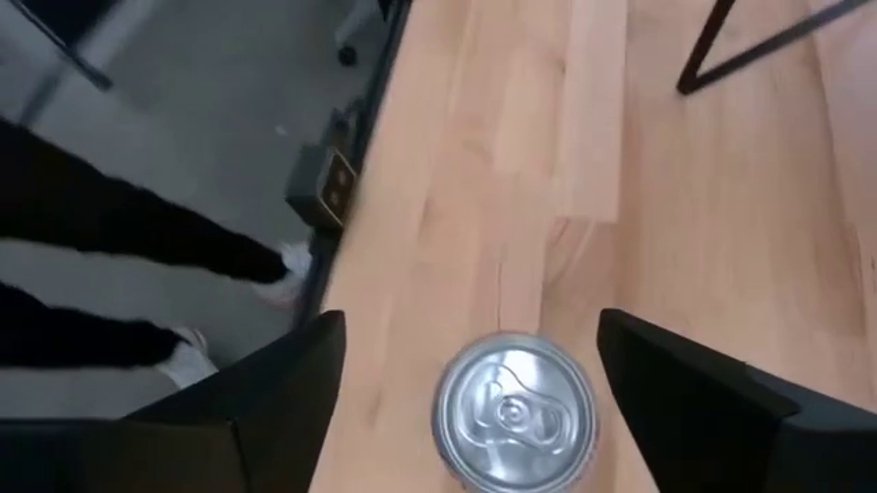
To aim the arm at the silver lid near [515, 408], jog it 17 millimetres to the right and 52 millimetres down.
The silver lid near [515, 408] appears at a camera distance of 157 millimetres.
